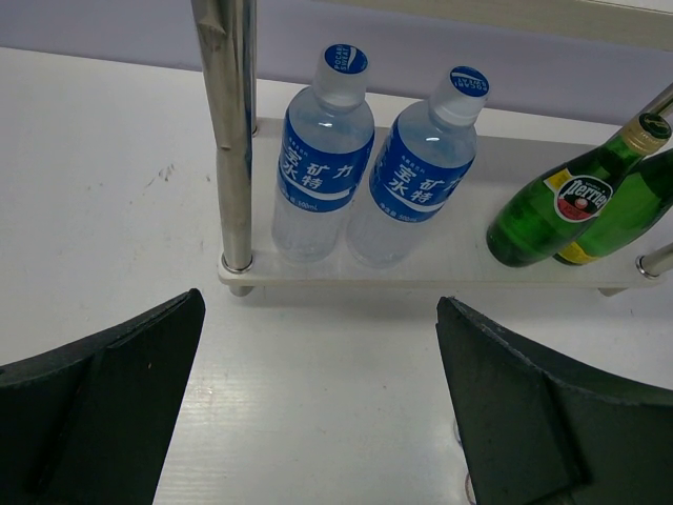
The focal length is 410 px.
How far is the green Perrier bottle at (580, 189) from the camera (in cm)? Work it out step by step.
Real size ≈ 5.1 cm
Edges: (563, 164), (597, 214)
Size in the image = √((597 − 563)² + (214 − 164)²) = 60 px
Distance = focal length × real size / size in the image = 410 × 5.1 / 60 = 34.9 cm
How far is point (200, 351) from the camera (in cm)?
40.7
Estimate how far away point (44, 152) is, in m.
0.470
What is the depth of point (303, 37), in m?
0.530
